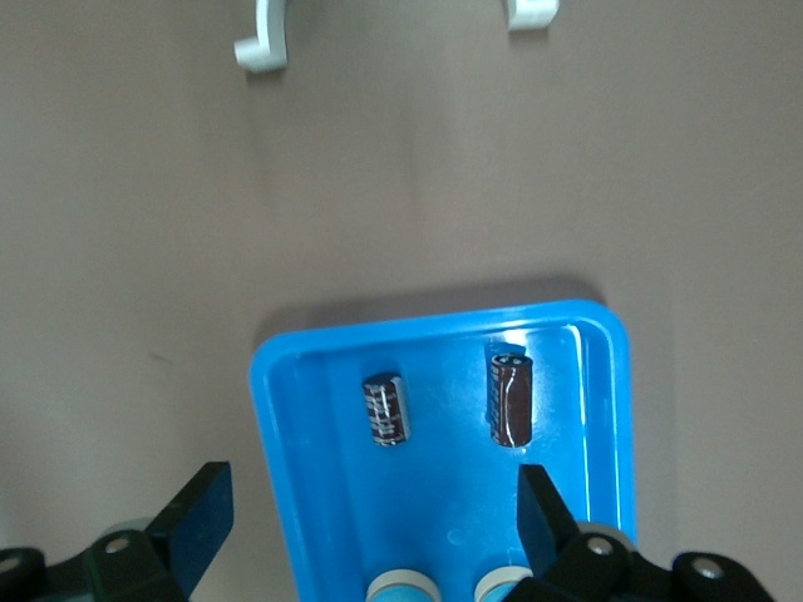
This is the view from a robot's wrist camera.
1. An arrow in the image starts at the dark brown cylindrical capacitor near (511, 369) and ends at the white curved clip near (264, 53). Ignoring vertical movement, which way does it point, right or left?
left
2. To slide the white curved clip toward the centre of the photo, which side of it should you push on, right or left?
left
